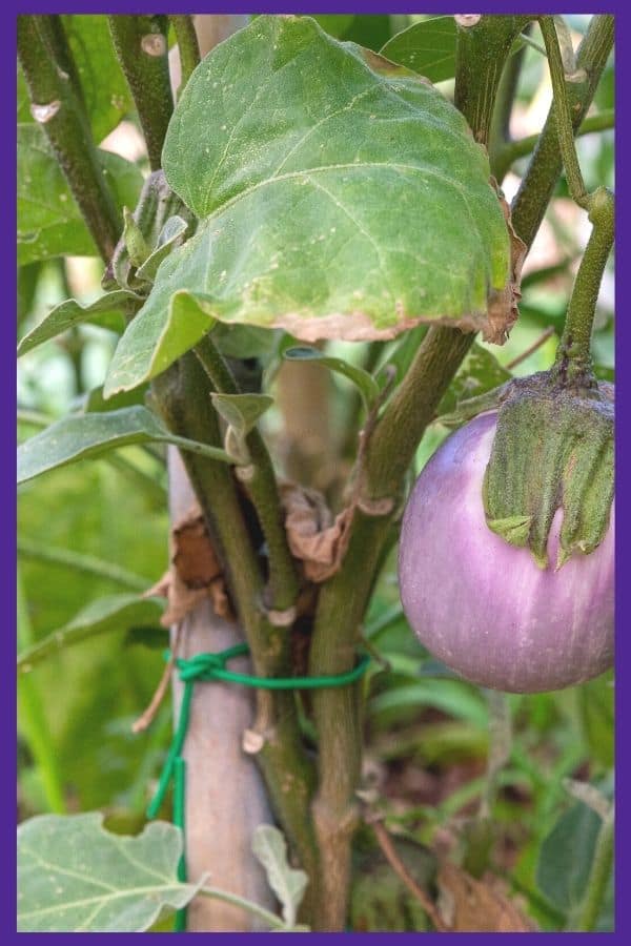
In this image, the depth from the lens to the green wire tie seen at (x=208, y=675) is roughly 23.0 in.
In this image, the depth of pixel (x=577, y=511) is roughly 17.0 in.
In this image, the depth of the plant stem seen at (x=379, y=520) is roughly 21.1 in.
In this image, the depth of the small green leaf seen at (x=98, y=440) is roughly 19.8 in.
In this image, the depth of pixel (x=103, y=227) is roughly 20.3 in.
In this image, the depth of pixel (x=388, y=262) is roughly 15.2 in.
